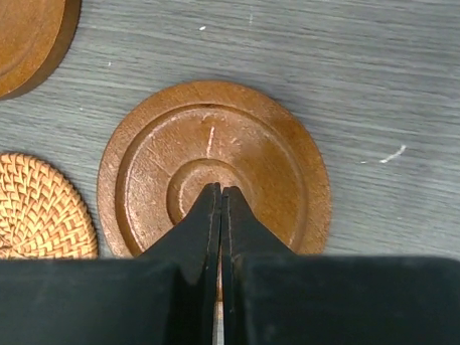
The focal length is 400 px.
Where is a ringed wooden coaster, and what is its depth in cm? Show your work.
Pixel: (197, 135)
Opposite edges: (99, 169), (324, 166)
Size in pixels = √((324 - 99)² + (169 - 166)²) = 225 px
Real size ≈ 10.4 cm
Distance from the camera = focal length × real size / size in pixels = 400 × 10.4 / 225 = 18.5 cm
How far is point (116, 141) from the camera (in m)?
0.184
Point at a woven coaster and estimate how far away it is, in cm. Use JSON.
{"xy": [9, 206], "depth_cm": 20.8}
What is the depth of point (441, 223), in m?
0.166
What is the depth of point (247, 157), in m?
0.174
